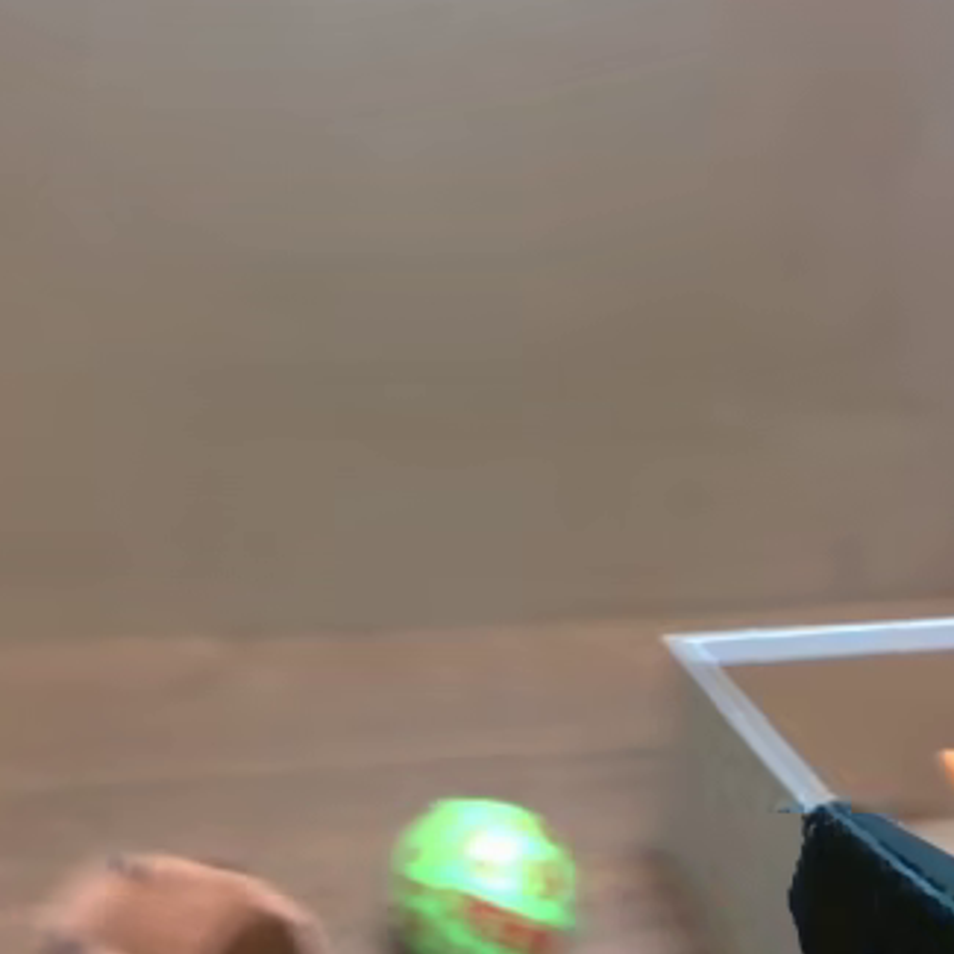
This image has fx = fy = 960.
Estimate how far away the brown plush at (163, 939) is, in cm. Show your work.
Physical size ~ 7.6 cm
Endpoints: (42, 939), (321, 939)
Size in pixels = 321 - 42 = 279 px
Distance from the camera = focal length * physical size / size in pixels = 960 * 7.6 / 279 = 26.2 cm
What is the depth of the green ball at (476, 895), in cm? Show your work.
Physical size ~ 6.4 cm
Endpoints: (394, 895), (573, 895)
Size in pixels = 573 - 394 = 179 px
Distance from the camera = focal length * physical size / size in pixels = 960 * 6.4 / 179 = 34.3 cm
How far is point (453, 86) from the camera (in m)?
0.543
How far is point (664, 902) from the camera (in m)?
0.393
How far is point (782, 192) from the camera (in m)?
0.573
